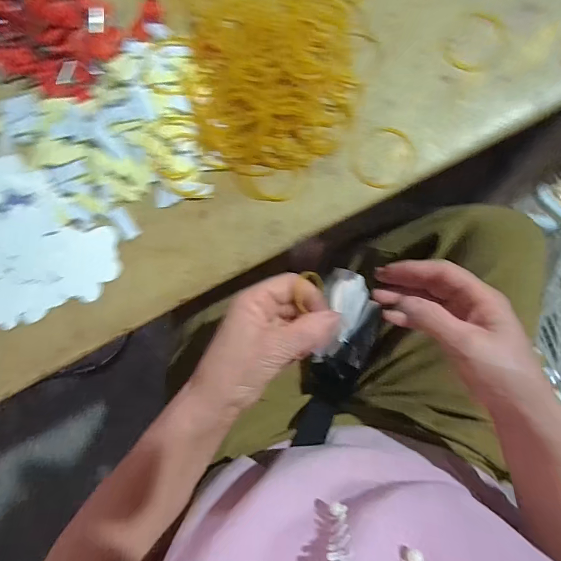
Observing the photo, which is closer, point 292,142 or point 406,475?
point 292,142

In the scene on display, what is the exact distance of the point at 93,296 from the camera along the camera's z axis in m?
0.296

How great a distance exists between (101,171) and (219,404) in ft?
0.686

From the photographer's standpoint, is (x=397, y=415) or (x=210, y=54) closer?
(x=210, y=54)

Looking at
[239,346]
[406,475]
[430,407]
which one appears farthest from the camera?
[430,407]

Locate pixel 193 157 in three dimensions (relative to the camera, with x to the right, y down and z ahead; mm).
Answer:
(-71, -100, 290)

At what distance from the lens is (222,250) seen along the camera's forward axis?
293mm

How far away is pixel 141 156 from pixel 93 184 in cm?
4.7

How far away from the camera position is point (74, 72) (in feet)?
0.966

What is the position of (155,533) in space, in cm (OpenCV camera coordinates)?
(-10.0, 20.3, 28.9)

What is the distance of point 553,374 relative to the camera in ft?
2.215

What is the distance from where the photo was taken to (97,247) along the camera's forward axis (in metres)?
0.295

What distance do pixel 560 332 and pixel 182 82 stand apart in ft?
2.509

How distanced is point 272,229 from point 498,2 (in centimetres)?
25.0

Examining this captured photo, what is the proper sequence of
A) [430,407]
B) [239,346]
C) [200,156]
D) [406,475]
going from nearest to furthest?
[239,346]
[200,156]
[406,475]
[430,407]

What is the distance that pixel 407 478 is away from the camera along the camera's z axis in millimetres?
329

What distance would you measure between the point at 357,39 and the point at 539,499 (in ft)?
1.266

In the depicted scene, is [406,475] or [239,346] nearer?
[239,346]

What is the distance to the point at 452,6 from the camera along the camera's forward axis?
28.5cm

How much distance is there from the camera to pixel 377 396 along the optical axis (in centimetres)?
47.8

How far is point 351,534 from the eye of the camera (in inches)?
9.32

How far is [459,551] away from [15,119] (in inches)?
18.82

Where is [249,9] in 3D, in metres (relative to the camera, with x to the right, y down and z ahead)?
(-0.025, -0.220, 0.290)
